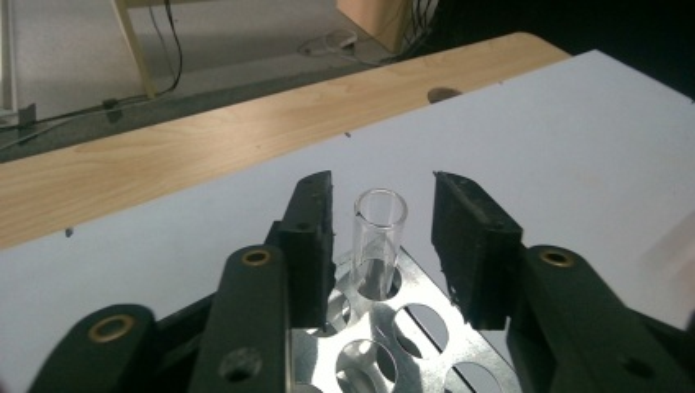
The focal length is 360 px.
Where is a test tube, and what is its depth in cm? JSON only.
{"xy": [379, 203], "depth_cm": 9.2}
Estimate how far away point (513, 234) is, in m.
0.077
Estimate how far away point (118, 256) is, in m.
0.203
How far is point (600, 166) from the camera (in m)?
0.308
